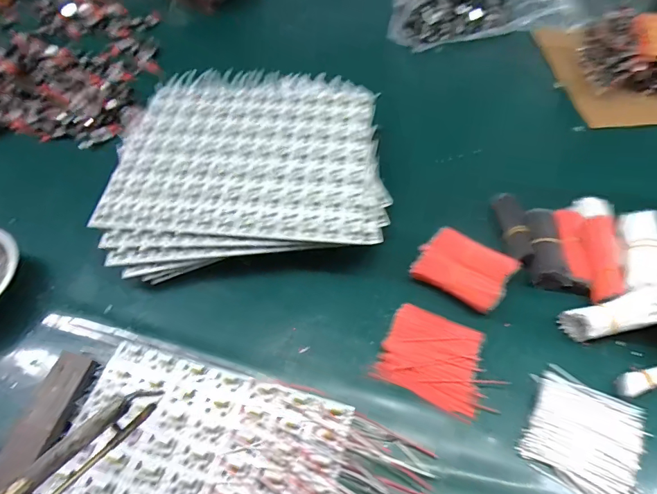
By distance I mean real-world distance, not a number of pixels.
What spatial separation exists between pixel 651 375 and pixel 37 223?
88.4 cm

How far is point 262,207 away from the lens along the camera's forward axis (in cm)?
45.6

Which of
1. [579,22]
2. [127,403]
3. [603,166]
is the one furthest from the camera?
[603,166]

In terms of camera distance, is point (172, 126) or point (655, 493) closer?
point (655, 493)

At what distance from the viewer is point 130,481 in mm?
367

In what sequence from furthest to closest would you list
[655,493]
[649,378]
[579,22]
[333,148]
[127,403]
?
[579,22]
[333,148]
[649,378]
[655,493]
[127,403]

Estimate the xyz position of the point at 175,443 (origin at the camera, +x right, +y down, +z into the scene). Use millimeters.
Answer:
(-139, 178, 381)

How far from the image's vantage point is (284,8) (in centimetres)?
96.6

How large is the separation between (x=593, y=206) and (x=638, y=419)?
8.96 inches

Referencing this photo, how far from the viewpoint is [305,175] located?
1.574ft

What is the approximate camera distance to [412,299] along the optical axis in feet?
1.502

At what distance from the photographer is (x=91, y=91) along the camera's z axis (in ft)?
1.942

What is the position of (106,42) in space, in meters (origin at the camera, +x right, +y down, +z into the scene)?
(-0.359, -0.330, 0.679)

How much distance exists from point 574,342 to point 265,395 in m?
0.316

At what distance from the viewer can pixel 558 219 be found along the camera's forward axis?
1.557 feet

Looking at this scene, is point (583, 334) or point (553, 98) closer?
point (583, 334)

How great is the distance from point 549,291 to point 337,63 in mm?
935

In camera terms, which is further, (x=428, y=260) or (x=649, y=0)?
(x=649, y=0)

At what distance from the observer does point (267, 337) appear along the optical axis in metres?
0.442

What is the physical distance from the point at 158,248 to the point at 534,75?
0.730 metres

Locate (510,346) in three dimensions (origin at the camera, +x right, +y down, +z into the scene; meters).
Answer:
(0.184, 0.101, 0.426)

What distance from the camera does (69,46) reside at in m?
0.646

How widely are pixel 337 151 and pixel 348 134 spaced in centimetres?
3.2
